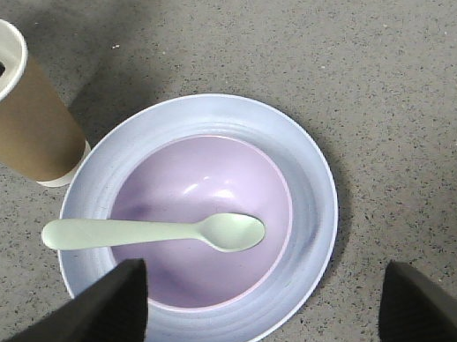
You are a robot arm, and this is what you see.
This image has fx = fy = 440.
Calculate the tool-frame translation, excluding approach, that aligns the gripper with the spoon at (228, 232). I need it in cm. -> left 2.8, down 8.7
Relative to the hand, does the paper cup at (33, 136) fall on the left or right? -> left
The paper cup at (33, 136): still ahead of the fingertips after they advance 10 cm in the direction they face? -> Yep
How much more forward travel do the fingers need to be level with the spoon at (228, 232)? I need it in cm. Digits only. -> 20.3
